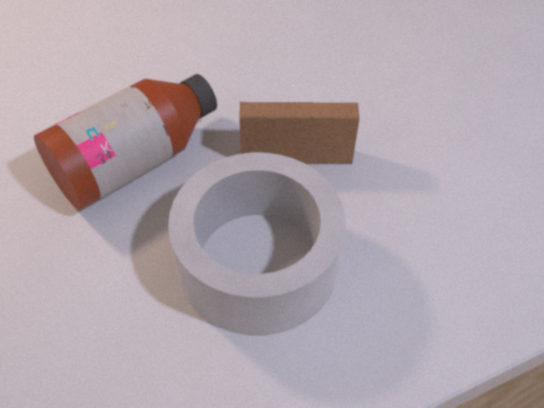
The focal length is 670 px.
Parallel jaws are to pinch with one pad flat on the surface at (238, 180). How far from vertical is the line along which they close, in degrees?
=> About 90°
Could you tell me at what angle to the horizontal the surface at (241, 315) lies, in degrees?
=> About 90°
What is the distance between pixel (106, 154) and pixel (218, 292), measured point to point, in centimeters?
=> About 13 cm
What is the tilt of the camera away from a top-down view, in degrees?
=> About 37°
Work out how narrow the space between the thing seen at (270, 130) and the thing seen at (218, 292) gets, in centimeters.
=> About 3 cm
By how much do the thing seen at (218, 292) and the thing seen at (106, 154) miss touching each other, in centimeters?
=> About 4 cm
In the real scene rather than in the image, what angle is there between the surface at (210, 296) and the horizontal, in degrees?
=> About 90°
